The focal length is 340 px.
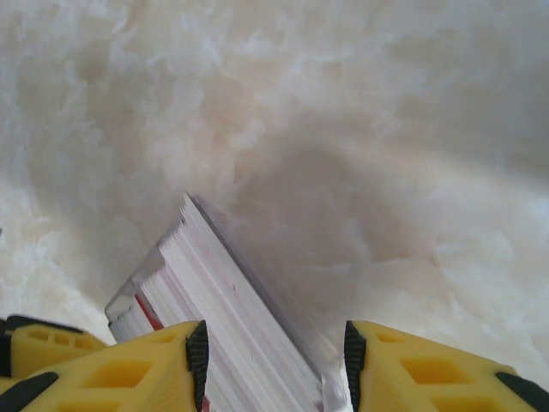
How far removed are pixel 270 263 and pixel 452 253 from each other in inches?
3.87

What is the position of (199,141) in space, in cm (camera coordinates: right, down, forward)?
(-5.0, -4.5, 22.4)

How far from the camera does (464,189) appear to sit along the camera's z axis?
6.50 inches

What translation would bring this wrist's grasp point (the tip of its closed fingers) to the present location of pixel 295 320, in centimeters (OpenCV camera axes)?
(1.1, 2.9, 10.2)

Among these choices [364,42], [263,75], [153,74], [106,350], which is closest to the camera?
[106,350]

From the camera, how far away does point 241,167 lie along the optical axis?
0.694 ft

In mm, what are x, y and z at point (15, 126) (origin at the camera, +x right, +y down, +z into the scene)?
(-231, -74, 298)

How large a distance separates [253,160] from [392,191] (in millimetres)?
84

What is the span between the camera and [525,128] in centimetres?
15.6

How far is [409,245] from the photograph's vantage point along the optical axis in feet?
0.57

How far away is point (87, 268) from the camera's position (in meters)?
0.26

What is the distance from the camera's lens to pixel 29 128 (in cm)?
29.1

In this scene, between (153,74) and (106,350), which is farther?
(153,74)

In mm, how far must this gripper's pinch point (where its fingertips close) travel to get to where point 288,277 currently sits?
105

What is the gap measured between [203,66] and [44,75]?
0.535 feet

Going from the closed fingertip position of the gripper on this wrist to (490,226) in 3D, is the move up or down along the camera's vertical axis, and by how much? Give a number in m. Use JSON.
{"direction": "up", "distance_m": 0.027}

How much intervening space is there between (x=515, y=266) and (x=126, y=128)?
0.839ft

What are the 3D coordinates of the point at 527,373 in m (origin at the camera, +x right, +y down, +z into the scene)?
(0.116, 0.075, 0.154)

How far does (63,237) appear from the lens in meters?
0.27

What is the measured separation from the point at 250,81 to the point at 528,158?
155 mm

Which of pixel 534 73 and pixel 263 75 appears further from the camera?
pixel 263 75

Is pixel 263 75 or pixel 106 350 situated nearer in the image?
pixel 106 350

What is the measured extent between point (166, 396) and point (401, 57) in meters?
0.18

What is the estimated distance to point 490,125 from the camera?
0.530 feet

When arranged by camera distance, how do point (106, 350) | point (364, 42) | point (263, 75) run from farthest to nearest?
point (263, 75) → point (364, 42) → point (106, 350)

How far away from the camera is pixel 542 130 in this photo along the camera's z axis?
0.15m

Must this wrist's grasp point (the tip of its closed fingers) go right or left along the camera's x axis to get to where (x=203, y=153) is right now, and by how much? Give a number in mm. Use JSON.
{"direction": "left", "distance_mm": 47}
